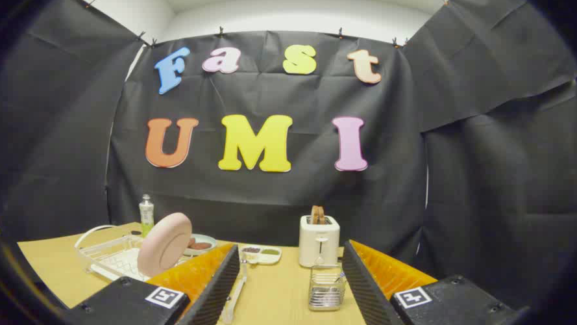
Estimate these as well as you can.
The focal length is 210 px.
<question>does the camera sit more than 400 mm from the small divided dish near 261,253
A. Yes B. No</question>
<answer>A</answer>
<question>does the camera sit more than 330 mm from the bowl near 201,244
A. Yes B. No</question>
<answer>A</answer>
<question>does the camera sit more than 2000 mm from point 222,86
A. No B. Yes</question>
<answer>A</answer>
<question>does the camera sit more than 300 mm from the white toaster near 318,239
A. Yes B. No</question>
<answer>A</answer>
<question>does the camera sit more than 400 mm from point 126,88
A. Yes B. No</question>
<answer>A</answer>
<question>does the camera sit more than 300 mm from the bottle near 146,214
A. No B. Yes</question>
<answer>B</answer>
